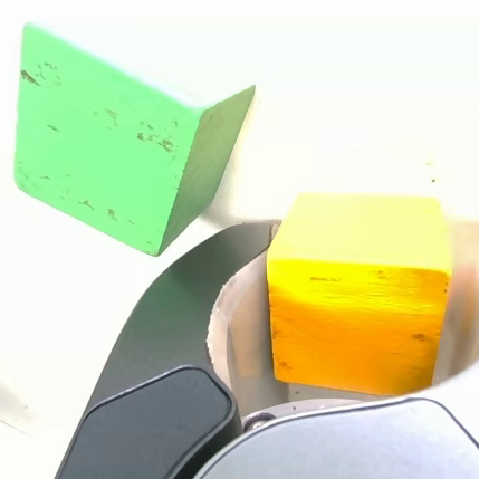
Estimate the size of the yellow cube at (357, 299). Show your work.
True span ≈ 5.2 cm
Edges: (355, 391), (361, 195)
Span in pixels = √((361 - 355)² + (391 - 195)²) = 196 px
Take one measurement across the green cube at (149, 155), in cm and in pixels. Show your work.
True span ≈ 5.3 cm
Edges: (17, 118), (222, 176)
Span in pixels = √((222 - 17)² + (176 - 118)²) = 213 px
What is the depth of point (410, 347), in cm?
9.8
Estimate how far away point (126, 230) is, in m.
0.105
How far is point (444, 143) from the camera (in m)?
0.116
